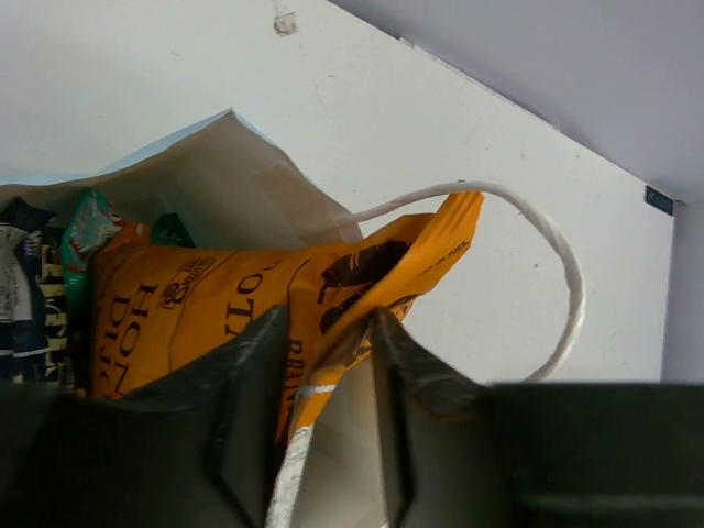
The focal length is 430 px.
Q: Estimate the true distance between point (497, 127) and the dark blue chip bag at (20, 292).
A) 0.59 m
B) 0.36 m
C) 0.22 m
D) 0.96 m
A: A
Q: Work out whether the dark blue chip bag at (20, 292) or the teal bag at (86, 229) is the more distant one.
A) the teal bag
B) the dark blue chip bag
A: A
Q: I want to know how far point (692, 229) is from the camera.
A) 0.86 m
B) 1.56 m
A: A
Q: For this image, determine the depth of point (430, 485).
A) 0.06 m
B) 0.13 m
A: A
Q: What distance separates point (689, 141) from the camera?
A) 0.64 m
B) 1.12 m
A: A
Q: Point (177, 374) or point (469, 50), which one's closer?
A) point (469, 50)
B) point (177, 374)
A: B
Q: Along the viewing direction, how far away is point (516, 72)?
A) 0.33 m
B) 0.56 m
C) 0.96 m
A: B
